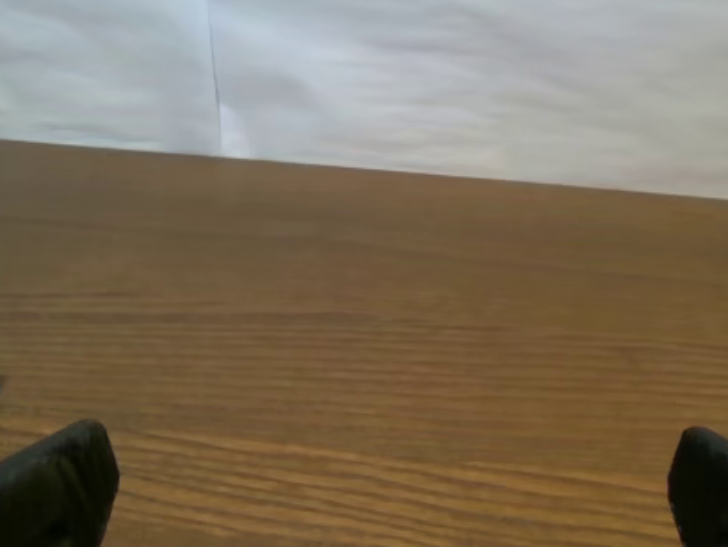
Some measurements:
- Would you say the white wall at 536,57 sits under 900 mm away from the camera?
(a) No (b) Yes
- (b) Yes
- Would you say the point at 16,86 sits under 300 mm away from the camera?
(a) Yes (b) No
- (b) No
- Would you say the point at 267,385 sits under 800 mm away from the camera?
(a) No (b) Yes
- (b) Yes
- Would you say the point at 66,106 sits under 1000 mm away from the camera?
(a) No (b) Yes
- (b) Yes
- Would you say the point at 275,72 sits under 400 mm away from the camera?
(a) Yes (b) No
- (b) No
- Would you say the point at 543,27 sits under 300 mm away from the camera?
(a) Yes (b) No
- (b) No
